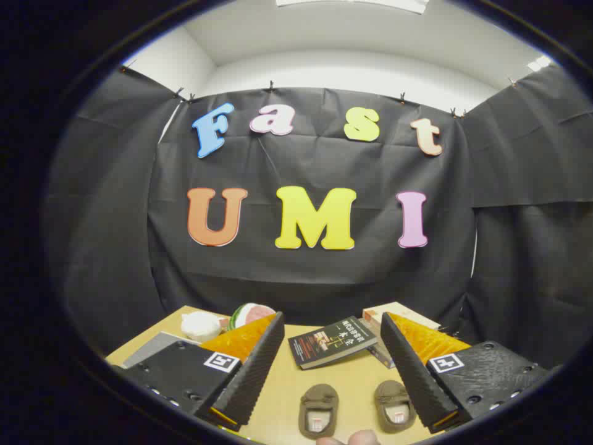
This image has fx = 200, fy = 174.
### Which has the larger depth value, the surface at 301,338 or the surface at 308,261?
the surface at 308,261

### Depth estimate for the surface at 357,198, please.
866 mm

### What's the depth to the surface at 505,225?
547 mm

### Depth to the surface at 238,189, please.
933 mm

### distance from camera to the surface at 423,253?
816 mm

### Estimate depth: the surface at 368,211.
856 mm

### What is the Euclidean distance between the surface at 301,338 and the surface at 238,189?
779 mm

